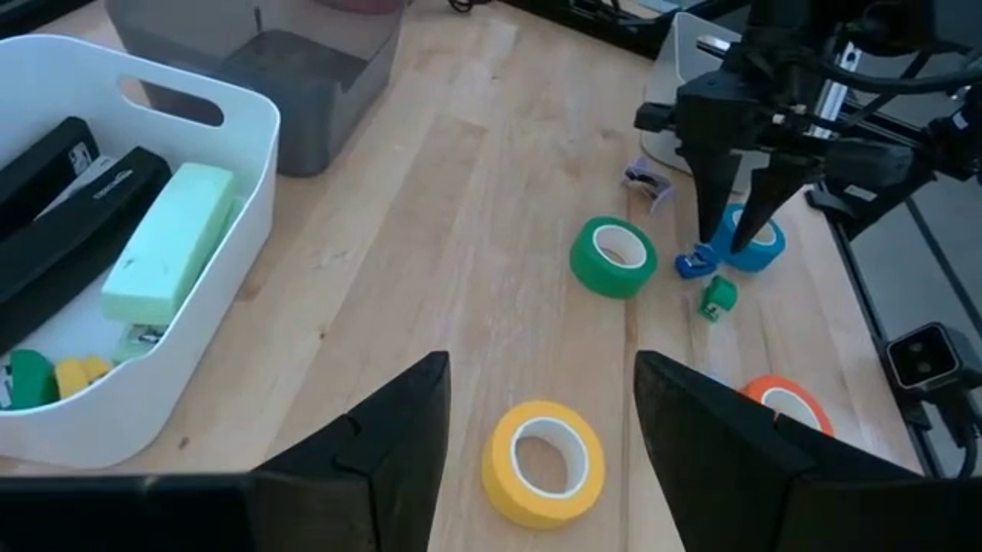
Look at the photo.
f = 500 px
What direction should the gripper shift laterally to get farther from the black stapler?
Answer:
right
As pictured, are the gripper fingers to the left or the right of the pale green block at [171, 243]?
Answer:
right
